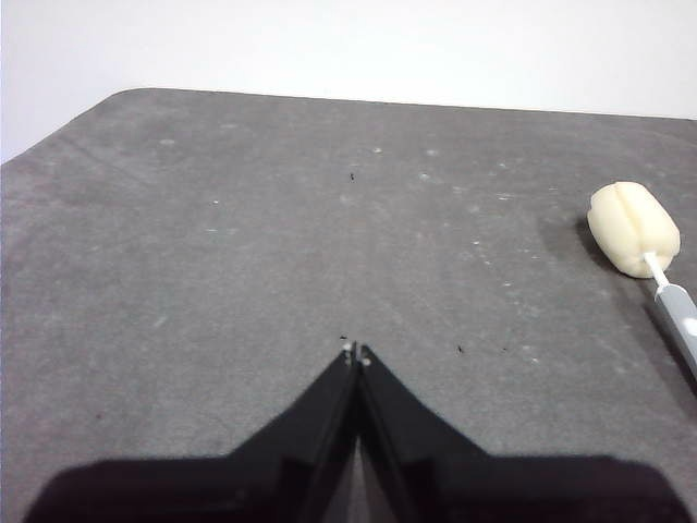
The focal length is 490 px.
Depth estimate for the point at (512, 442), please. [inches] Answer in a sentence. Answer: The point at (512, 442) has a depth from the camera of 9.9 in.
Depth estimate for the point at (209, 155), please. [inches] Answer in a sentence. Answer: The point at (209, 155) has a depth from the camera of 21.3 in.
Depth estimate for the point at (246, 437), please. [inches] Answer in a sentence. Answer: The point at (246, 437) has a depth from the camera of 9.7 in.
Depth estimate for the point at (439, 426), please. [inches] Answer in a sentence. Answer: The point at (439, 426) has a depth from the camera of 3.5 in.
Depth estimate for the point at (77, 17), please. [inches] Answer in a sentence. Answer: The point at (77, 17) has a depth from the camera of 26.8 in.
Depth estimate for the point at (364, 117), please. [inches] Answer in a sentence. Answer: The point at (364, 117) has a depth from the camera of 26.6 in.
